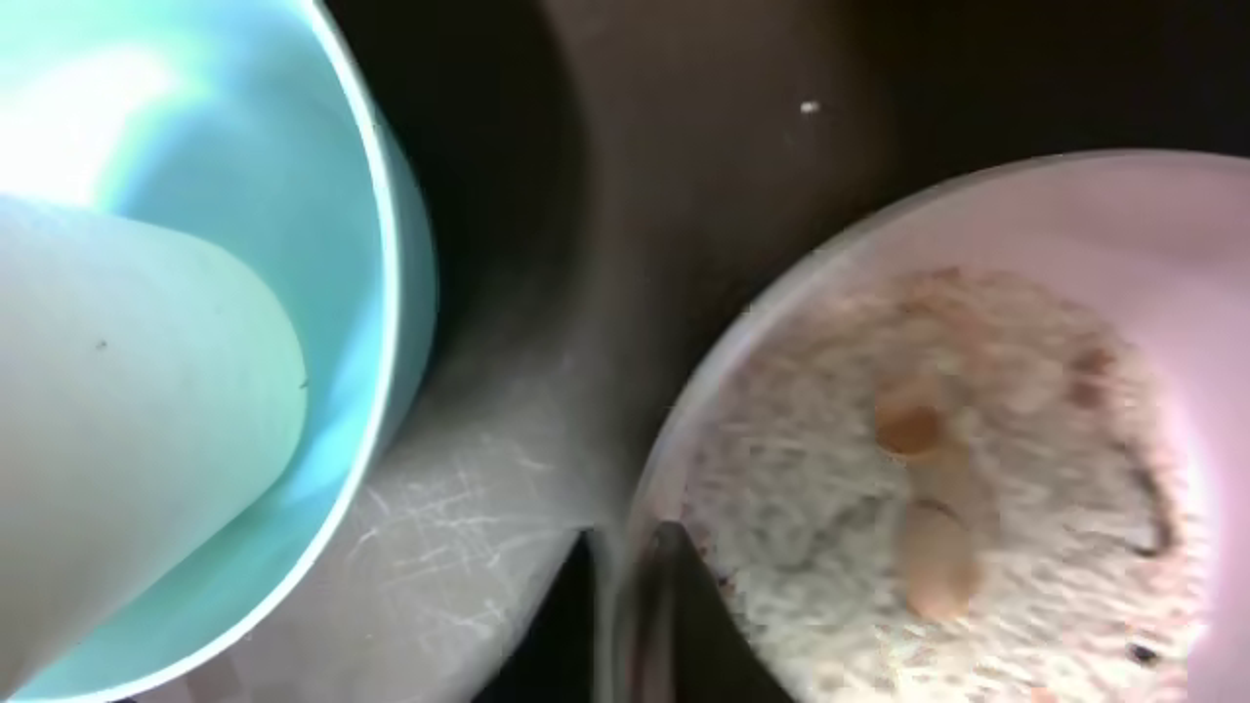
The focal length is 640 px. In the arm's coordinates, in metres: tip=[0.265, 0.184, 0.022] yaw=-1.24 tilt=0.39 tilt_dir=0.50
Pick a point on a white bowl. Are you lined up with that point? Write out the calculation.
White bowl: pixel (940, 391)
Going straight down, the gripper lands at: (630, 516)
Error right in the image ≈ 0.057 m
Error up in the image ≈ 0.027 m
Image right, in the arm's axes = (cos(yaw), sin(yaw)) = (cos(-1.24), sin(-1.24)) = (0.325, -0.946)
Image up, in the arm's axes = (-sin(yaw), cos(yaw)) = (0.946, 0.325)
Move = error right × image right + error up × image up = 0.057 × (0.325, -0.946) + 0.027 × (0.946, 0.325) = (0.044, -0.045) m
Target = tip + move = (0.265, 0.184) + (0.044, -0.045) = (0.309, 0.139) m
Length of the move = √(0.044² + (-0.045)²) = 0.063 m
Lined up (within 0.02 m)? 0.063 ≥ 0.02, so no
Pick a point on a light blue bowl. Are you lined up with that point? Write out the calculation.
Light blue bowl: pixel (344, 293)
Going straight down, the gripper lands at: (630, 516)
Error right in the image ≈ -0.057 m
Error up in the image ≈ 0.045 m
Image right, in the arm's axes = (cos(yaw), sin(yaw)) = (cos(-1.24), sin(-1.24)) = (0.325, -0.946)
Image up, in the arm's axes = (-sin(yaw), cos(yaw)) = (0.946, 0.325)
Move = error right × image right + error up × image up = -0.057 × (0.325, -0.946) + 0.045 × (0.946, 0.325) = (0.024, 0.069) m
Target = tip + move = (0.265, 0.184) + (0.024, 0.069) = (0.289, 0.253) m
Length of the move = √(0.024² + 0.069²) = 0.073 m
Lined up (within 0.02 m)? 0.073 ≥ 0.02, so no
